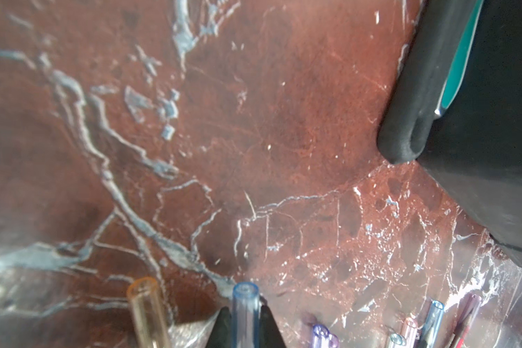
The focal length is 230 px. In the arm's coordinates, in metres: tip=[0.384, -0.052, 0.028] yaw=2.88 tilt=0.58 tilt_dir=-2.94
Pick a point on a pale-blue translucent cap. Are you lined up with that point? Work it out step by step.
Pale-blue translucent cap: pixel (245, 330)
Going straight down, the gripper lands at: (244, 315)
Offset right in the picture ≈ -0.002 m
Offset up in the picture ≈ -0.005 m
Picture right, in the arm's axes = (cos(yaw), sin(yaw)) = (cos(2.88), sin(2.88)) = (-0.966, 0.259)
Picture up, in the arm's axes = (-sin(yaw), cos(yaw)) = (-0.259, -0.966)
Move = offset right * picture right + offset up * picture up = -0.002 * (-0.966, 0.259) + (-0.005) * (-0.259, -0.966) = (0.003, 0.004) m
Goal = tip + move = (0.384, -0.052) + (0.003, 0.004) = (0.387, -0.048) m
Length of the move = sqrt(0.003^2 + 0.004^2) = 0.005 m
Lined up (within 0.02 m)? 0.005 < 0.02, so yes
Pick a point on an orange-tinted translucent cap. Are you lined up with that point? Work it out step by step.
Orange-tinted translucent cap: pixel (148, 330)
Going straight down, the gripper lands at: (244, 315)
Offset right in the picture ≈ -0.035 m
Offset up in the picture ≈ 0.005 m (measured parallel to the ground, though from here the point appears below the landing spot)
Picture right, in the arm's axes = (cos(yaw), sin(yaw)) = (cos(2.88), sin(2.88)) = (-0.966, 0.259)
Picture up, in the arm's axes = (-sin(yaw), cos(yaw)) = (-0.259, -0.966)
Move = offset right * picture right + offset up * picture up = -0.035 * (-0.966, 0.259) + 0.005 * (-0.259, -0.966) = (0.033, -0.014) m
Goal = tip + move = (0.384, -0.052) + (0.033, -0.014) = (0.417, -0.066) m
Length of the move = sqrt(0.033^2 + (-0.014)^2) = 0.036 m
Lined up (within 0.02 m)? 0.036 >= 0.02, so no
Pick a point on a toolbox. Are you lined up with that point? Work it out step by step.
Toolbox: pixel (507, 137)
Going straight down, the gripper lands at: (244, 315)
Offset right in the picture ≈ 0.125 m
Offset up in the picture ≈ 0.064 m
Picture right, in the arm's axes = (cos(yaw), sin(yaw)) = (cos(2.88), sin(2.88)) = (-0.966, 0.259)
Picture up, in the arm's axes = (-sin(yaw), cos(yaw)) = (-0.259, -0.966)
Move = offset right * picture right + offset up * picture up = 0.125 * (-0.966, 0.259) + 0.064 * (-0.259, -0.966) = (-0.137, -0.029) m
Goal = tip + move = (0.384, -0.052) + (-0.137, -0.029) = (0.247, -0.081) m
Length of the move = sqrt((-0.137)^2 + (-0.029)^2) = 0.140 m
Lined up (within 0.02 m)? 0.140 >= 0.02, so no
